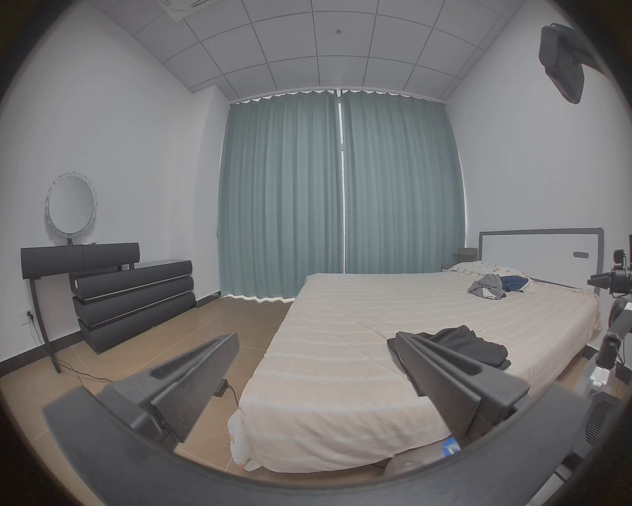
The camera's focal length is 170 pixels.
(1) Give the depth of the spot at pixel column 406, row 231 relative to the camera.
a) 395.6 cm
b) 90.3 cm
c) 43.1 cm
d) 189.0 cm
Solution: d
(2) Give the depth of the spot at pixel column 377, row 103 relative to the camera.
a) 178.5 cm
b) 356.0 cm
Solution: a
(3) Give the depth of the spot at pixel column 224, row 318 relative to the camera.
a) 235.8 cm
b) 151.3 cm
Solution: b
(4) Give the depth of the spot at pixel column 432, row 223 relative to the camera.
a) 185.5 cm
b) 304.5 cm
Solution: a
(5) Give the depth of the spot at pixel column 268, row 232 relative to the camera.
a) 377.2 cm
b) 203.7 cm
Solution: b
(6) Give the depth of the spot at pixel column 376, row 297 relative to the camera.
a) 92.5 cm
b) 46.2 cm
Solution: a
